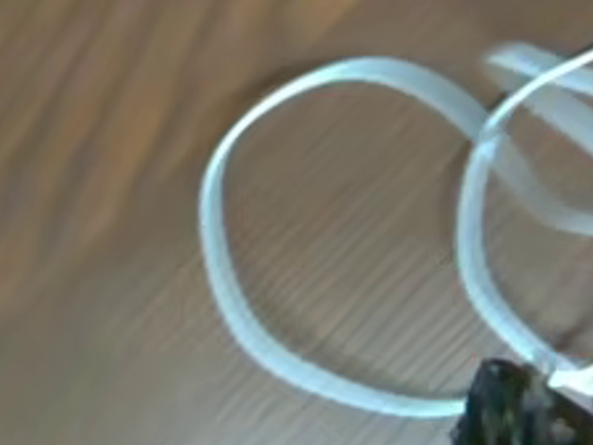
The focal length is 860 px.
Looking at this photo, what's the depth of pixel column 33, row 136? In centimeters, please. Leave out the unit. 31.5
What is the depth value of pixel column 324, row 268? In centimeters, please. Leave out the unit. 31.2
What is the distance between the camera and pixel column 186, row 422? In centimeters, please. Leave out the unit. 32.1
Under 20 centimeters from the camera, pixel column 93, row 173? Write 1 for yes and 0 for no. 0
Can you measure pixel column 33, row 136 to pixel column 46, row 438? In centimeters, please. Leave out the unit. 11.6
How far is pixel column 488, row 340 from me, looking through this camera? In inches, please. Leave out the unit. 12.2
